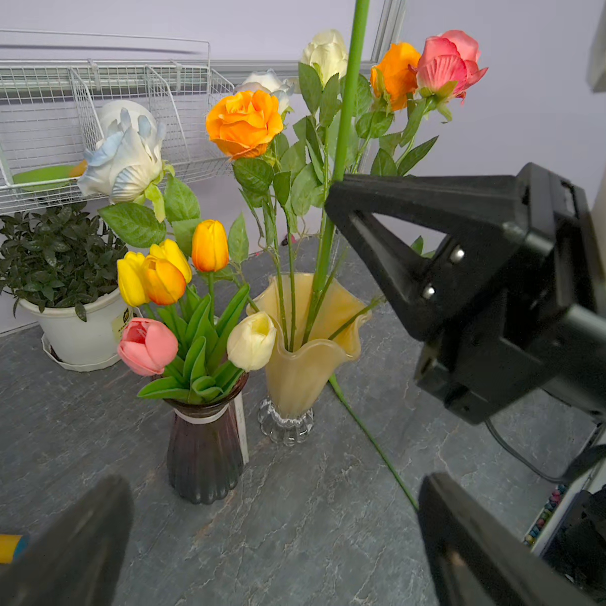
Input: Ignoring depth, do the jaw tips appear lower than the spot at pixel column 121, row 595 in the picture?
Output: no
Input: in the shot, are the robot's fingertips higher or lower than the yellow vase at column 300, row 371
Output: lower
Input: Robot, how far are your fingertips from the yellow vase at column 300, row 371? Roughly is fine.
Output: 12 in
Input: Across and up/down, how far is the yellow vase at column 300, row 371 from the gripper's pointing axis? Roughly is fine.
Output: 1 in to the right; 6 in down
